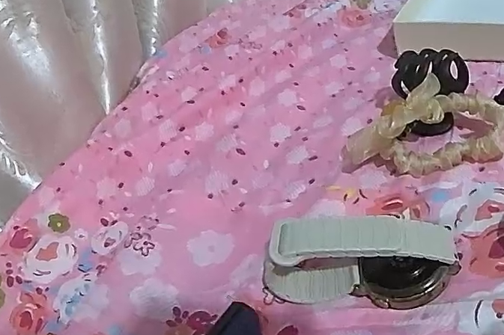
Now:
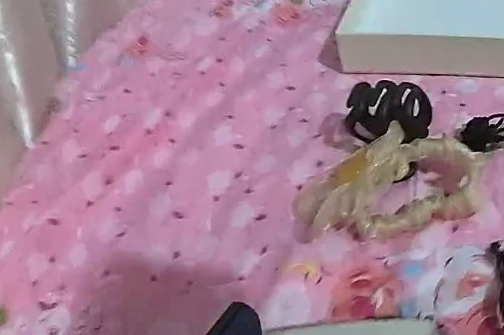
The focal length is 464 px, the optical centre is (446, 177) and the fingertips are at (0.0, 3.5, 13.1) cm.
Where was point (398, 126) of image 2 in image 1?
[435, 79]
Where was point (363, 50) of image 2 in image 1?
[415, 35]
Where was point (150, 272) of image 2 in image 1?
[208, 192]
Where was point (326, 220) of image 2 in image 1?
[366, 153]
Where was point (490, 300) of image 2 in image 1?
out of view
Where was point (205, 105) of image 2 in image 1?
[274, 81]
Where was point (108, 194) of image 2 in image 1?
[180, 138]
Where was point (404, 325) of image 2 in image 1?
[421, 224]
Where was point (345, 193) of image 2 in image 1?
[382, 122]
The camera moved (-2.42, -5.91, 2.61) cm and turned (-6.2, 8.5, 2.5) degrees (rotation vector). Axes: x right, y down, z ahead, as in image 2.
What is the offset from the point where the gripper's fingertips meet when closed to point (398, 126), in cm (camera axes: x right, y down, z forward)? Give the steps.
Match in image 1: (435, 79)
Lens distortion: small
With the camera's turn undone = (435, 79) rotated by (6.2, -8.5, -2.5) degrees = (358, 25)
Shift in y = 25 - 126 = -101 px
Pixels from centre = 25 - 177 = -152 px
Depth = (focal length * move down - pixels from centre * move ahead) / shift = (464 * (-5.91) - (-152) * 2.61) / (-101) = (-2742.24 - (-396.72)) / (-101) = -2345.52 / (-101) = 23.2 cm
Right of the camera = (x - centre x) * depth / focal length = (398 - 446) * 23.2 / 464 = -2.4 cm
Down from the camera = (y - centre y) * depth / focal length = (126 - 177) * 23.2 / 464 = -2.6 cm
From the fingertips = (right, down, depth) - fingertips = (-2.4, -2.6, 23.2) - (0.0, 3.5, 13.1) = (-2.4, -6.1, 10.1) cm
Would the fingertips close on that exact spot? no
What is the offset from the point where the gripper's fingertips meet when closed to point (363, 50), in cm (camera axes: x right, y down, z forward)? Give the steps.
Match in image 1: (415, 35)
Lens distortion: small
With the camera's turn undone = (415, 35) rotated by (6.2, -8.5, -2.5) degrees = (334, -23)
Shift in y = -23 - 50 = -73 px
Pixels from centre = -23 - 177 = -200 px
Depth = (focal length * move down - pixels from centre * move ahead) / shift = (464 * (-5.91) - (-200) * 2.61) / (-73) = (-2742.24 - (-522)) / (-73) = -2220.24 / (-73) = 30.4 cm
Right of the camera ~ -5.7 cm
Down from the camera ~ -8.6 cm
From the fingertips = (right, down, depth) - fingertips = (-5.7, -8.6, 30.4) - (0.0, 3.5, 13.1) = (-5.7, -12.1, 17.3) cm
Would the fingertips close on that exact spot? no
